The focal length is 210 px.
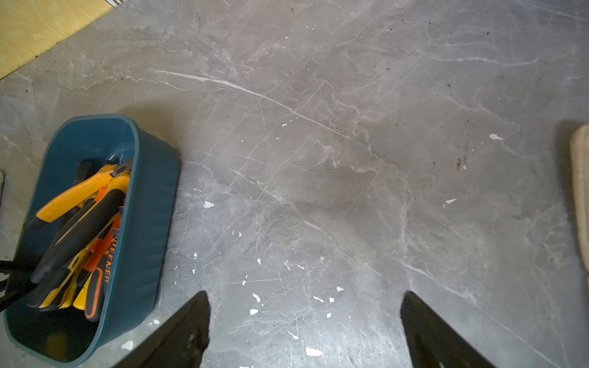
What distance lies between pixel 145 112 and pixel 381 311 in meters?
0.403

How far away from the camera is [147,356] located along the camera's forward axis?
0.063 metres

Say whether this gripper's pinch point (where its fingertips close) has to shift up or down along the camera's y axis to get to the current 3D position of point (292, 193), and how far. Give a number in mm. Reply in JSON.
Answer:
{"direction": "up", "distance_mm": 42}

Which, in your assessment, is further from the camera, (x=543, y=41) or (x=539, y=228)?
(x=543, y=41)

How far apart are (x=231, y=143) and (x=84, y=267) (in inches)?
8.12

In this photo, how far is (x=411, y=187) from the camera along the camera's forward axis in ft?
0.662

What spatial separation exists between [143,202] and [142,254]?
0.055 meters

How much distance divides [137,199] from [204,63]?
203mm

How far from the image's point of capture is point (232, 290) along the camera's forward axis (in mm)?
233

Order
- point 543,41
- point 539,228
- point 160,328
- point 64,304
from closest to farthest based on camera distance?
1. point 160,328
2. point 539,228
3. point 543,41
4. point 64,304

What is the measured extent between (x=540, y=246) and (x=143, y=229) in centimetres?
37.5

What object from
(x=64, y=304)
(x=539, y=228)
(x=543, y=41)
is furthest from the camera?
(x=64, y=304)

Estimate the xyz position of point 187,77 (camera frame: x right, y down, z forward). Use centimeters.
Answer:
(-16.9, -15.0, 30.9)

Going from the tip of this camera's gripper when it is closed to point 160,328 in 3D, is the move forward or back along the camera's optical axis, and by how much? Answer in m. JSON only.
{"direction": "back", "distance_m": 0.021}

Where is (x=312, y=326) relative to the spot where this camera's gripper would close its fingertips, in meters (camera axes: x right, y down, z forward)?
(0.011, 0.080, 0.109)

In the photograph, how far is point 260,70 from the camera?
10.76 inches

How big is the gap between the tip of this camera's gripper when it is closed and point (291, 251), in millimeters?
129

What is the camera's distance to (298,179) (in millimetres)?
234

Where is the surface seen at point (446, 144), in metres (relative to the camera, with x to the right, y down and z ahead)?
(0.141, -0.036, 0.200)

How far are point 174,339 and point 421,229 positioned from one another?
0.652 ft

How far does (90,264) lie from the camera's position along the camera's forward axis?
0.228 meters

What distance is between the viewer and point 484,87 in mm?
199

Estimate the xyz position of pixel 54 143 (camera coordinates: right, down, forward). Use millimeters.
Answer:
(-320, -51, 269)

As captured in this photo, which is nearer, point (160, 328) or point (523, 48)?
point (160, 328)

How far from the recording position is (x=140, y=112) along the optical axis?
1.061 ft

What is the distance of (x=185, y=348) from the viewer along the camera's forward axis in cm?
7.7

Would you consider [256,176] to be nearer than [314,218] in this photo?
No
